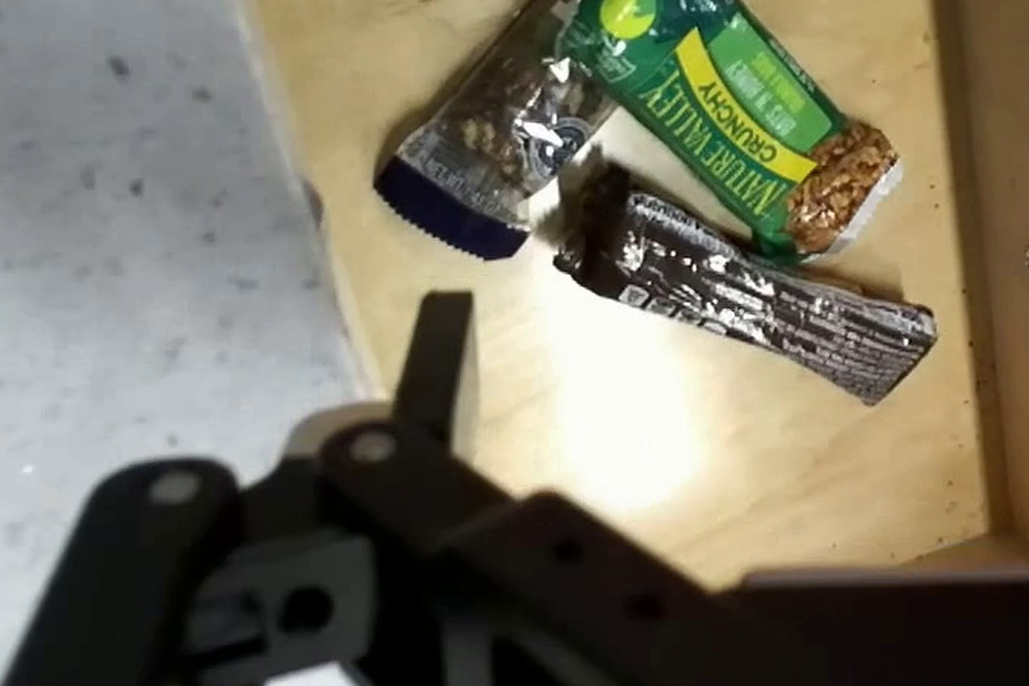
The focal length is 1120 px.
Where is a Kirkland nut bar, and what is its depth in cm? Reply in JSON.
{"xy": [512, 108], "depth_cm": 30.1}
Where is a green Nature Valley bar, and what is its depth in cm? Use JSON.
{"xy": [719, 100], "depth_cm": 29.9}
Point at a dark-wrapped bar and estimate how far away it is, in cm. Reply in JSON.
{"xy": [758, 300], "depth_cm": 32.6}
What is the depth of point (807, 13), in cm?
33.3
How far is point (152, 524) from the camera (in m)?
0.100
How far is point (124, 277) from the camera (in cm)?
15.6
